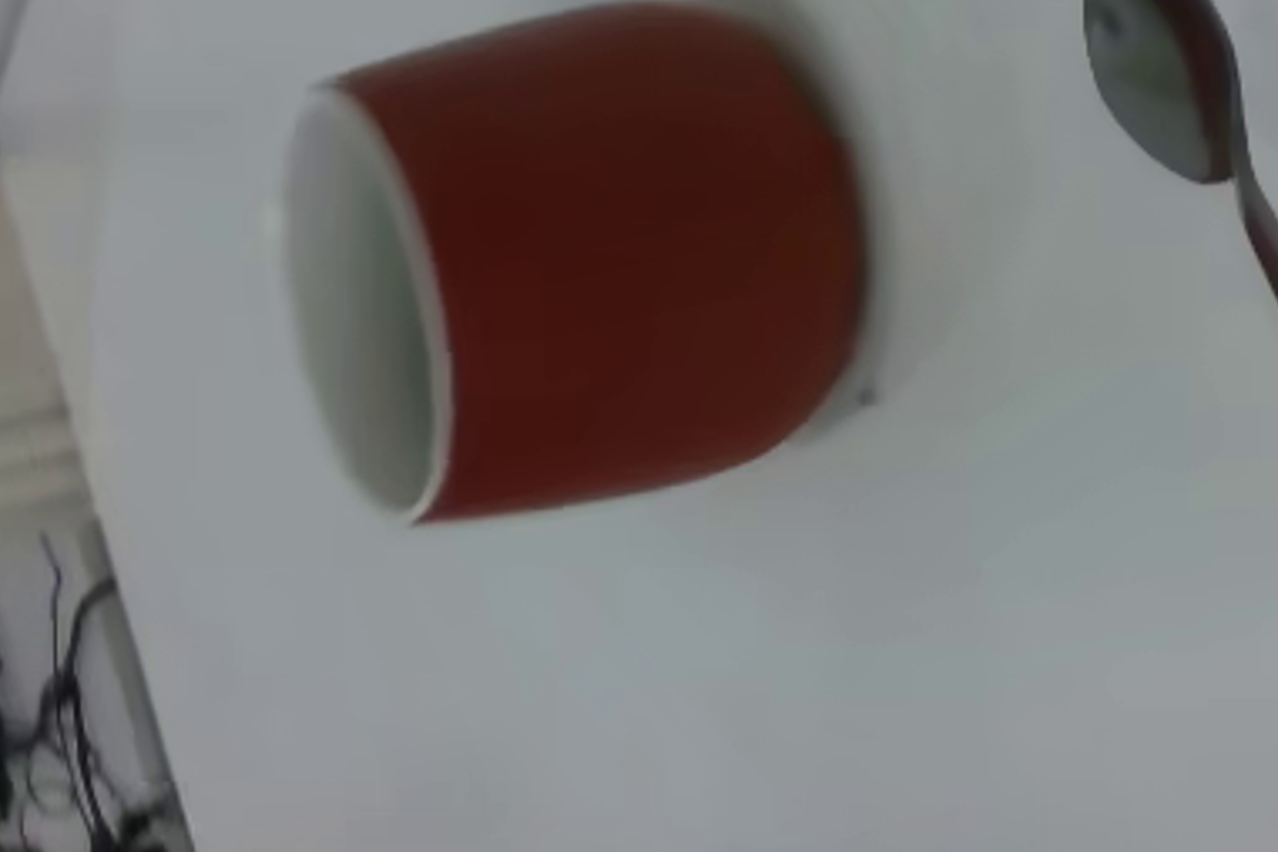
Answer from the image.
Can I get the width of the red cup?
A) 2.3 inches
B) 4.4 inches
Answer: B
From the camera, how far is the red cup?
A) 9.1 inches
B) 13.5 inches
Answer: B
